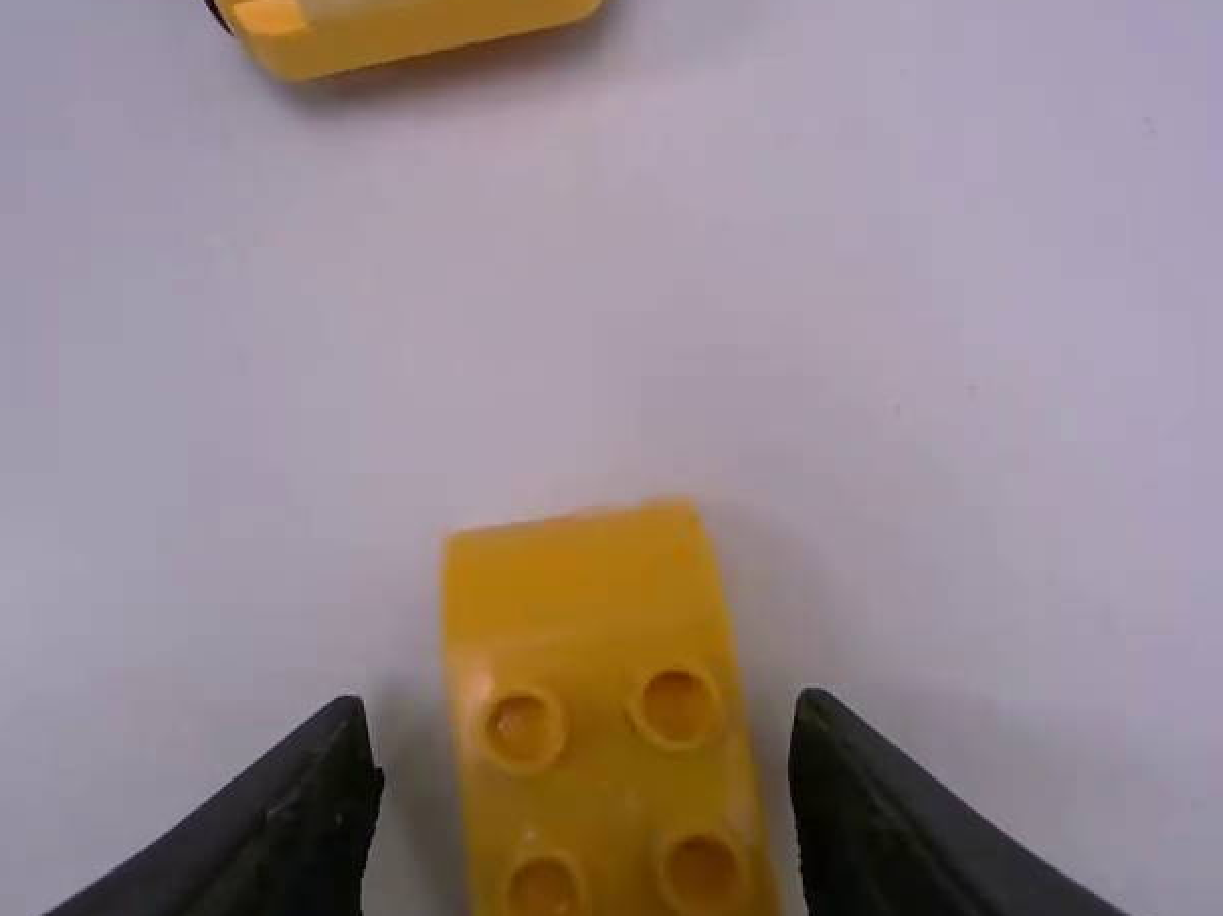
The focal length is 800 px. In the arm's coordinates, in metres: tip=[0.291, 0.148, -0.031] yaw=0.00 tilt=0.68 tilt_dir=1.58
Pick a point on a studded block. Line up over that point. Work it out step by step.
Studded block: at (595, 591)
Where the gripper would land: (584, 740)
Offset right in the image ≈ 0.002 m
Offset up in the image ≈ 0.017 m
Image right, in the arm's axes = (cos(yaw), sin(yaw)) = (cos(0.00), sin(0.00)) = (1.000, 0.000)
Image up, in the arm's axes = (-sin(yaw), cos(yaw)) = (0.000, 1.000)
Move = offset right * image right + offset up * image up = 0.002 * (1.000, 0.000) + 0.017 * (0.000, 1.000) = (0.002, 0.017) m
New position = tip + move = (0.291, 0.148) + (0.002, 0.017) = (0.293, 0.165) m
Length of the move = sqrt(0.002^2 + 0.017^2) = 0.017 m
Lined up before the move (within 0.02 m)? 0.017 < 0.02, so yes
